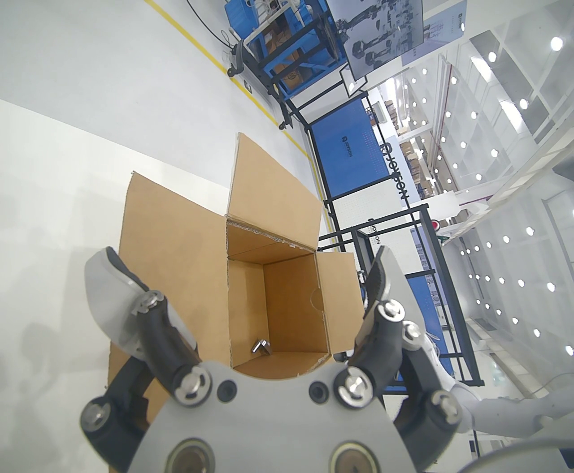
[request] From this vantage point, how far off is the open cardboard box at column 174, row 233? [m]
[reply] about 0.188 meters
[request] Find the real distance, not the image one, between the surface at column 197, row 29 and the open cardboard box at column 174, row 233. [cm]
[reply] about 251.4 centimeters
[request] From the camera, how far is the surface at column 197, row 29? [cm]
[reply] about 177.3 centimeters
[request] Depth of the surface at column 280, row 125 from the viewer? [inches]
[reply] about 110.6 inches
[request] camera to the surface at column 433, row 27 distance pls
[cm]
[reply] about 238.5 centimeters
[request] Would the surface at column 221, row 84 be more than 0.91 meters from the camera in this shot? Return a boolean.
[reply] true
